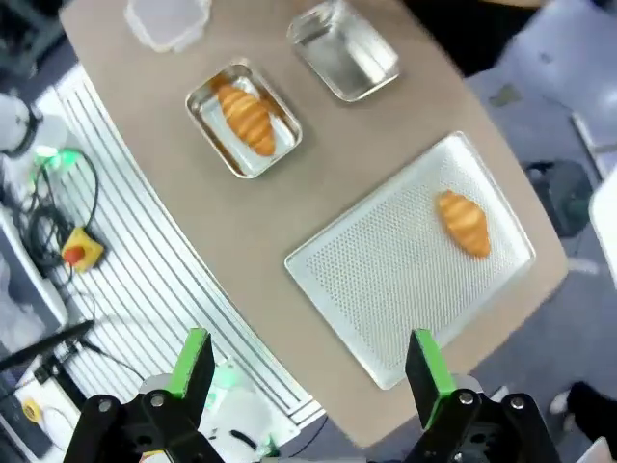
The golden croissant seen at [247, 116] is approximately seven centimetres in width.
